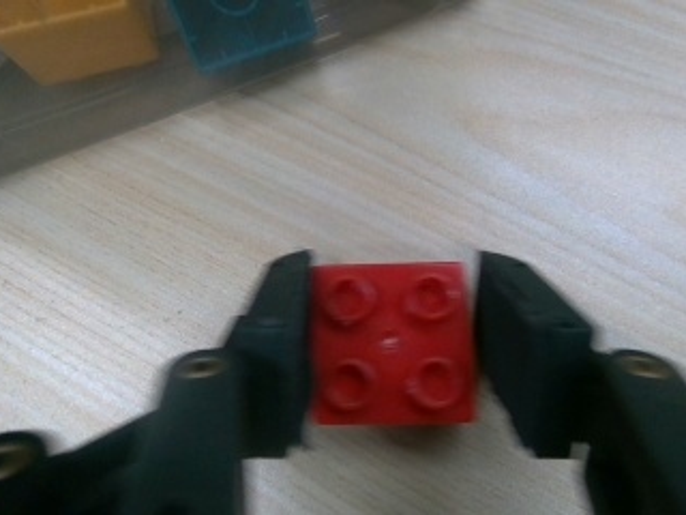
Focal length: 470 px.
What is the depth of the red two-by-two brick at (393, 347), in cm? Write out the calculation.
True size ≈ 2.9 cm
Edges: (393, 265), (393, 423)
Size in pixels = 423 - 265 = 158 px
Depth = focal length * true size / size in pixels = 470 * 2.9 / 158 = 8.6 cm
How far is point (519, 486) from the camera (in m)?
0.102
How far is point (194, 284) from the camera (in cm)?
11.6
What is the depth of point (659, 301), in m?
0.111
